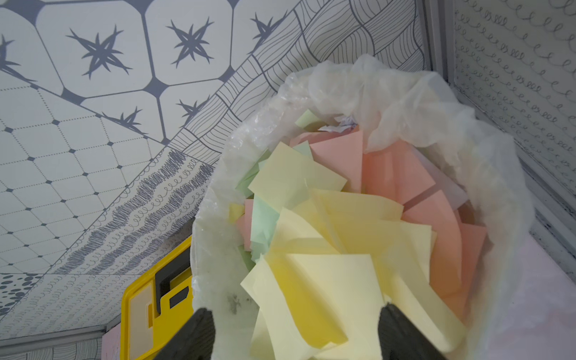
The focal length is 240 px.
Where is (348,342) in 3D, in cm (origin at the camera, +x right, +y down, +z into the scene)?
(3.3, 8.2, 12.8)

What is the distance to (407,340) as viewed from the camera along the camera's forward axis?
72 millimetres

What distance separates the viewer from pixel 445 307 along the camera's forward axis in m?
0.116

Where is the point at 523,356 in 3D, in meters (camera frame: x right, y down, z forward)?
(0.278, 0.195, 0.274)

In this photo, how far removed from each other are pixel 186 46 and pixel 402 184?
26.1cm

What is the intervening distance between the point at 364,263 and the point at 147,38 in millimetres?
288

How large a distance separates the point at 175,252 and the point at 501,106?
0.552m

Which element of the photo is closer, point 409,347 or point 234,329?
point 409,347

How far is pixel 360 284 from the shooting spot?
0.120 m

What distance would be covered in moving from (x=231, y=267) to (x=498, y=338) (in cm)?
33.9

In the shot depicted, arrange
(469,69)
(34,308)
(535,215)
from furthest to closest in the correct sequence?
(34,308) → (469,69) → (535,215)

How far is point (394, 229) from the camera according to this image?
0.134 m

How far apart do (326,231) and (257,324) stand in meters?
0.085

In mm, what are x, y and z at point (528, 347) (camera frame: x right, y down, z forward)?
(284, 184, 273)

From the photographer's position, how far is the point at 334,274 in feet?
0.420

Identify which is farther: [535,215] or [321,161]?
[535,215]

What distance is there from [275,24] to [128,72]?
173mm

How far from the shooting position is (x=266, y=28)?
284mm

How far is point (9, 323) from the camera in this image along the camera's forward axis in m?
0.601

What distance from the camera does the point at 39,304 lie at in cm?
58.3

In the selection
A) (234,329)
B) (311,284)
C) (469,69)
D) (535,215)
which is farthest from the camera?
(469,69)

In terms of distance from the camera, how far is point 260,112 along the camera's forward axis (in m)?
0.218

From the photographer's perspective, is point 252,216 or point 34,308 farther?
point 34,308
